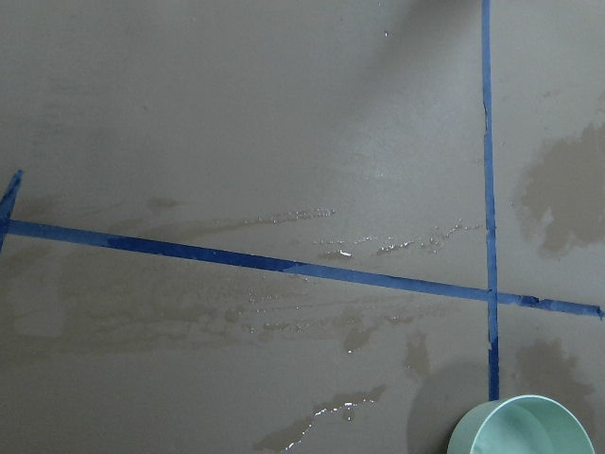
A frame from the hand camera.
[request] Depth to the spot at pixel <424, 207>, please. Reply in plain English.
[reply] Relative to the camera, the spot at pixel <424, 207> sits at a depth of 39.8 centimetres.
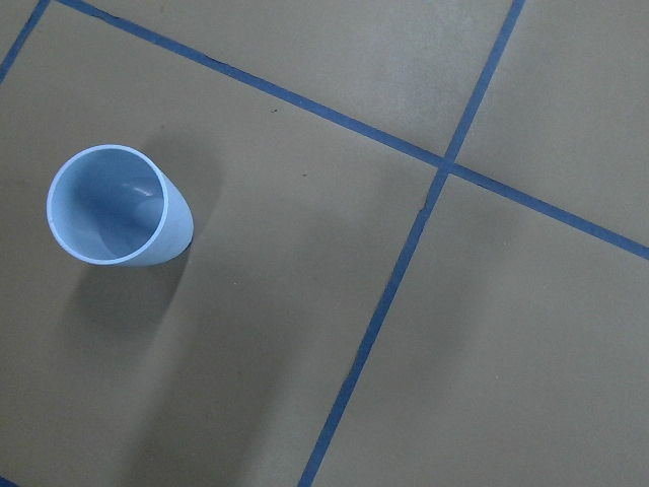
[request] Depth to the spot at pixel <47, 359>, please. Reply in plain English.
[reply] Relative to the camera, the spot at pixel <47, 359> sits at a depth of 38.9 centimetres.
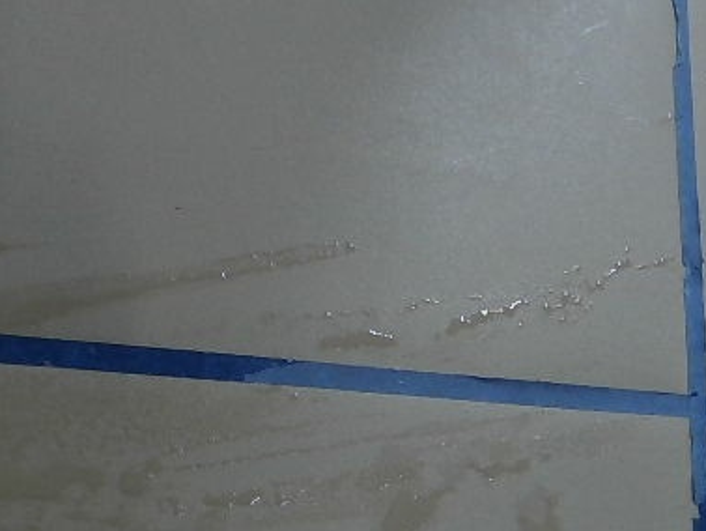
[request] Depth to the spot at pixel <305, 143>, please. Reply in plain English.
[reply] Relative to the camera, the spot at pixel <305, 143> sits at a depth of 34.9 centimetres.
